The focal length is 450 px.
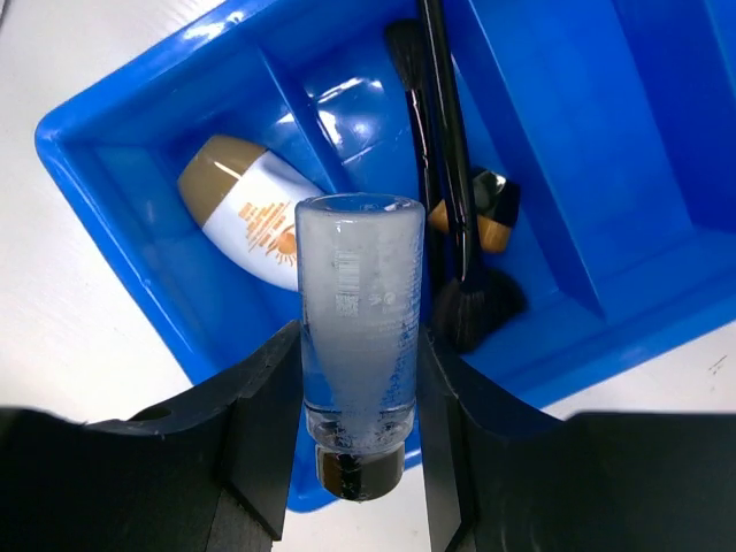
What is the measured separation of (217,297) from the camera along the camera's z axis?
22.2 cm

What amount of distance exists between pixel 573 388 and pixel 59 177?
0.22 m

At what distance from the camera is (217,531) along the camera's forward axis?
0.229ft

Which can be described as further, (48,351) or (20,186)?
(48,351)

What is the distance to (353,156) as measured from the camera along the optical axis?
0.24 m

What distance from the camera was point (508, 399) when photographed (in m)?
0.08

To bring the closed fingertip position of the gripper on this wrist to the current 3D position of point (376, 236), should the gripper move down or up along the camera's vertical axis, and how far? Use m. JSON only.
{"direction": "up", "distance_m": 0.028}

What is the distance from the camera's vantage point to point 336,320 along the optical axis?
0.11m

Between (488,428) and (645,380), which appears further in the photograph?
(645,380)

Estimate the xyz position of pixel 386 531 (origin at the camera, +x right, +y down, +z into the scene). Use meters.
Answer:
(0.006, 0.181, 0.314)

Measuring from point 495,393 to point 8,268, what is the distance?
12.00 inches

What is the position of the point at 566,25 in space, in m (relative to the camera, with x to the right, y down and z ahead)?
(0.096, -0.126, 0.228)

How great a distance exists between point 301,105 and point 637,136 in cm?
17.9

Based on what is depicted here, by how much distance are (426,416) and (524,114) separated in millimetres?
195

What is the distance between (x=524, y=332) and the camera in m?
0.24

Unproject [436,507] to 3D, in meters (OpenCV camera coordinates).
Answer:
(0.011, 0.045, 0.086)

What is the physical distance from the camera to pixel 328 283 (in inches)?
4.39

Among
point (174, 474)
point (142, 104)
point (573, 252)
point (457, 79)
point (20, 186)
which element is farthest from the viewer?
point (20, 186)

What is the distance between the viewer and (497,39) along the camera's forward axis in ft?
0.75

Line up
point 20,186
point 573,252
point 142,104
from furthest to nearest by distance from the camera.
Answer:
1. point 20,186
2. point 573,252
3. point 142,104

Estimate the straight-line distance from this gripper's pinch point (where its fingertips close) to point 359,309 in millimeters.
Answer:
39

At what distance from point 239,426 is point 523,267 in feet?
0.70

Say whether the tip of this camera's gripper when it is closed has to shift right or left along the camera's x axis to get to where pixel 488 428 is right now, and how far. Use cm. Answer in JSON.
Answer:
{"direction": "right", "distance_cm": 2.1}

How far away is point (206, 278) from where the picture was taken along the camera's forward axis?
0.720ft

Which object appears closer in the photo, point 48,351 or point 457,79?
point 457,79

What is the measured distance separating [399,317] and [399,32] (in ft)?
0.54

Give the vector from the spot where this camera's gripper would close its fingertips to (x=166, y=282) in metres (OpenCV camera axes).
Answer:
(-0.083, -0.015, 0.040)
